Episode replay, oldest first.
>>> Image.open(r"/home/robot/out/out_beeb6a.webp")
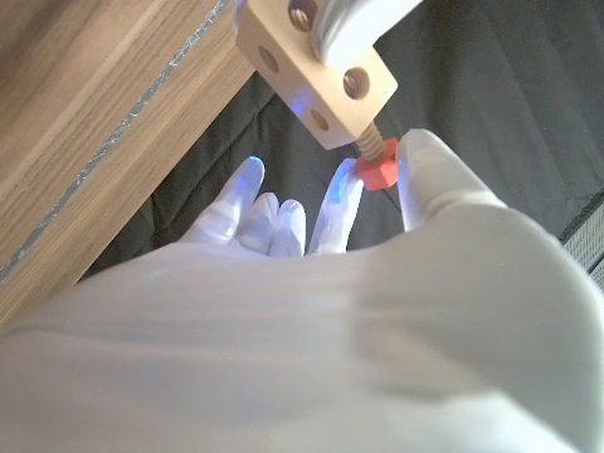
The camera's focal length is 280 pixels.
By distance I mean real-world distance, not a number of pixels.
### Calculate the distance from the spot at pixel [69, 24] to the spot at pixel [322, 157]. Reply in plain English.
roughly 0.464 m

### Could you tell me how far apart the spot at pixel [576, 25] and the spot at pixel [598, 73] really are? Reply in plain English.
Approximately 0.121 m.

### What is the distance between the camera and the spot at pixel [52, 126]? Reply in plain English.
Approximately 0.217 m.

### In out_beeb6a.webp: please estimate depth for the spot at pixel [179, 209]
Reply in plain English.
It's about 0.562 m away.

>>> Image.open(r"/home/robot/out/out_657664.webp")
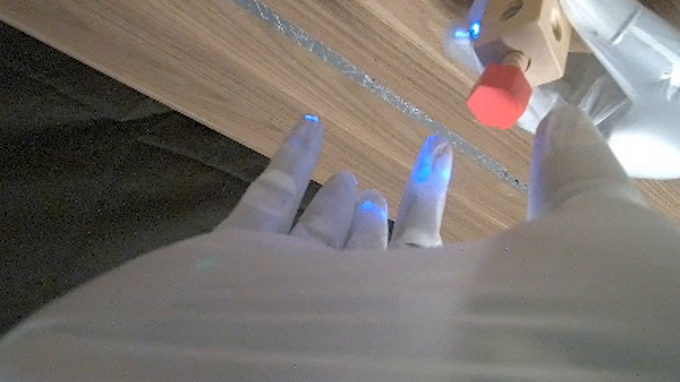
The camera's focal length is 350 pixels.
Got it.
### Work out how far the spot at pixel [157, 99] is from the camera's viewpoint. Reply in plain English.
0.543 m, roughly.

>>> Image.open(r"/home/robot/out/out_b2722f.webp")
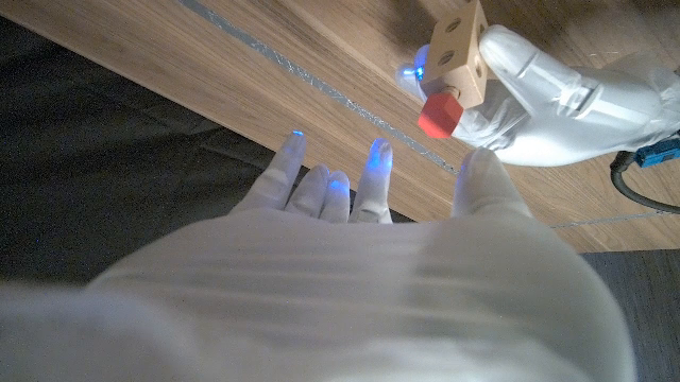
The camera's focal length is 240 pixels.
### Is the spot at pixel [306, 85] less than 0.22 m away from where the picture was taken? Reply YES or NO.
NO.

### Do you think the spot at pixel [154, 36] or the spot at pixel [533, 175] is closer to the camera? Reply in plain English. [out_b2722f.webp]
The spot at pixel [154, 36], by the look of it.

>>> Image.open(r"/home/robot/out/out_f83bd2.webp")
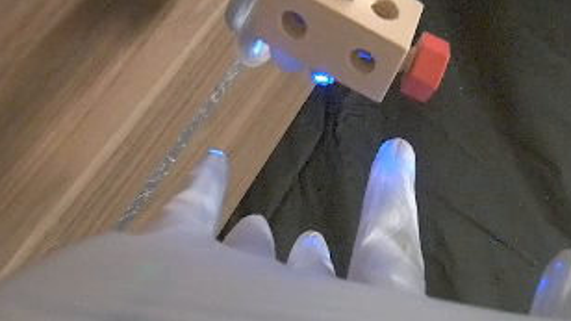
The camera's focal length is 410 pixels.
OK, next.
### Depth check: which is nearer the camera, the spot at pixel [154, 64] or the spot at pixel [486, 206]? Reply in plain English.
I'd say the spot at pixel [154, 64].

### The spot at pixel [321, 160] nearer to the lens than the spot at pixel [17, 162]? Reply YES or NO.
NO.

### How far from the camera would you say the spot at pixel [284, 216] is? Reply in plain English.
Estimated at 0.640 m.

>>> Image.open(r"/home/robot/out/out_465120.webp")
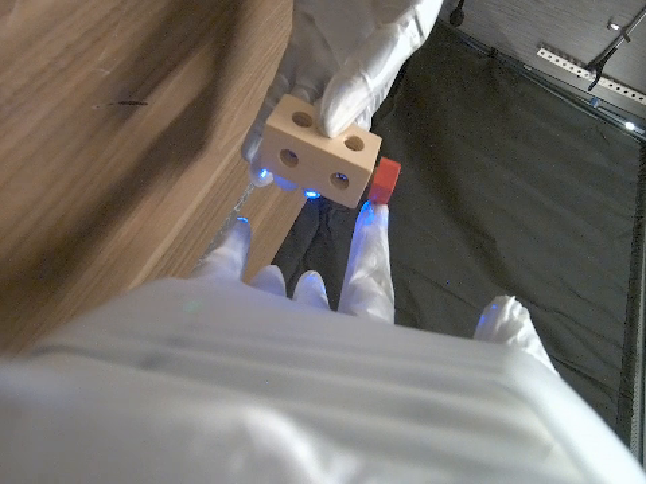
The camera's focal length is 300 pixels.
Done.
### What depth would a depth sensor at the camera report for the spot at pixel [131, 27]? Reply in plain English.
Estimated at 0.180 m.

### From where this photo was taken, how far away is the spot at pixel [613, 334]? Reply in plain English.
Around 0.660 m.

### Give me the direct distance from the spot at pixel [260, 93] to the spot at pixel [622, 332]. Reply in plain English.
My estimate is 0.915 m.

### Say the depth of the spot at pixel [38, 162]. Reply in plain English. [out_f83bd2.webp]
About 0.260 m from the camera.

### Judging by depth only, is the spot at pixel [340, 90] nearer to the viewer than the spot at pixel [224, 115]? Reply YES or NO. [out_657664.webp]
YES.

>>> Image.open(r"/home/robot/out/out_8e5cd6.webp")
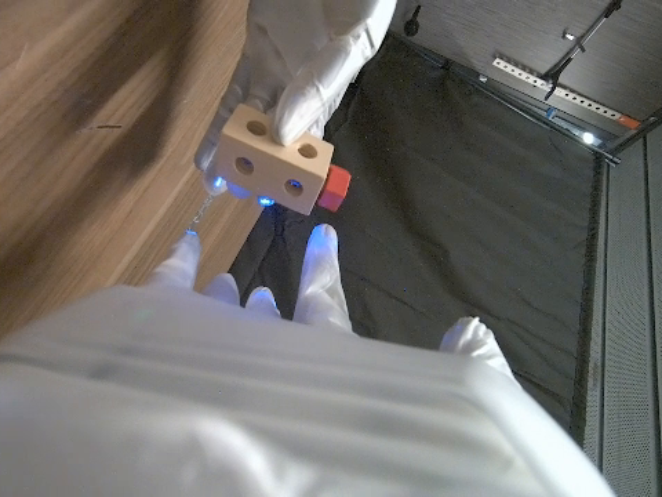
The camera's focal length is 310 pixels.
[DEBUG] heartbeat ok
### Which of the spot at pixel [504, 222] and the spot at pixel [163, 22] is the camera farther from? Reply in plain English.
the spot at pixel [504, 222]

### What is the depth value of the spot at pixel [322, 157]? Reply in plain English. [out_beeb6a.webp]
Its depth is about 0.598 m.

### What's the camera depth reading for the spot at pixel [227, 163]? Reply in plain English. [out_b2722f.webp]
Estimated at 0.525 m.

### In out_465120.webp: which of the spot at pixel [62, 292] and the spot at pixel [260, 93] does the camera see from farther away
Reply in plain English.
Probably the spot at pixel [260, 93].

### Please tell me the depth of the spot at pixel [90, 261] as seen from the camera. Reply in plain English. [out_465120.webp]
0.219 m from the camera.

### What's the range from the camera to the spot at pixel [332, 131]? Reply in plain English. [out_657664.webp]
It's 0.494 m away.

